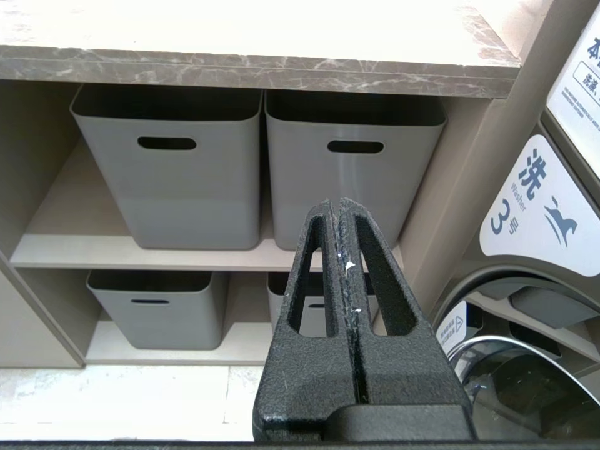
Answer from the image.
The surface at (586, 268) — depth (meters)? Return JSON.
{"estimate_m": 0.303}
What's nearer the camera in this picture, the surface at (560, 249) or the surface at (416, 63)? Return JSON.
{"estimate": "surface at (560, 249)"}
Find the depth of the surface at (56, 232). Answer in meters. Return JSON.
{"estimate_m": 0.767}
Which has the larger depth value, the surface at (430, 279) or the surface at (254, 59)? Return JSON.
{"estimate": "surface at (430, 279)"}
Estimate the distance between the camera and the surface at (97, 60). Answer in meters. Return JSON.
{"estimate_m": 0.396}
